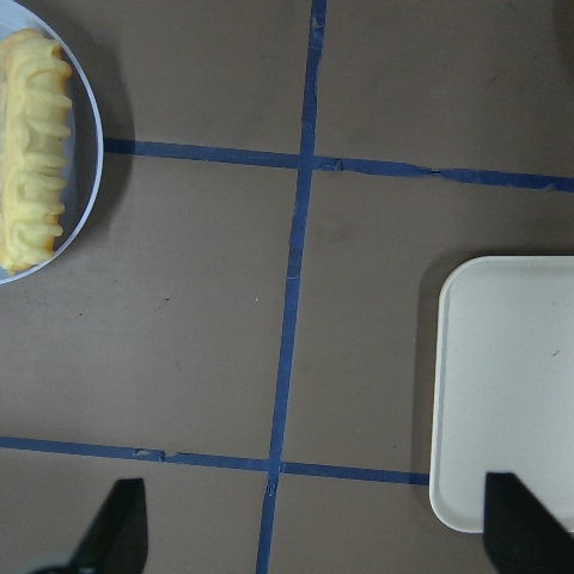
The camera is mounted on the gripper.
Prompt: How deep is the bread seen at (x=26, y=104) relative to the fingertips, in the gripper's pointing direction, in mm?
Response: approximately 189 millimeters

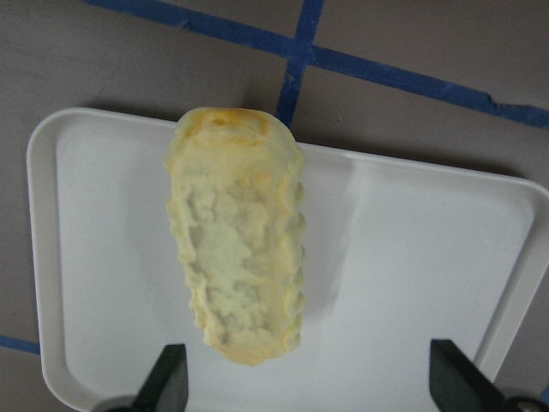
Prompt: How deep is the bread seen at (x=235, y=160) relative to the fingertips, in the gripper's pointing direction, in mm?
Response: approximately 23 millimeters

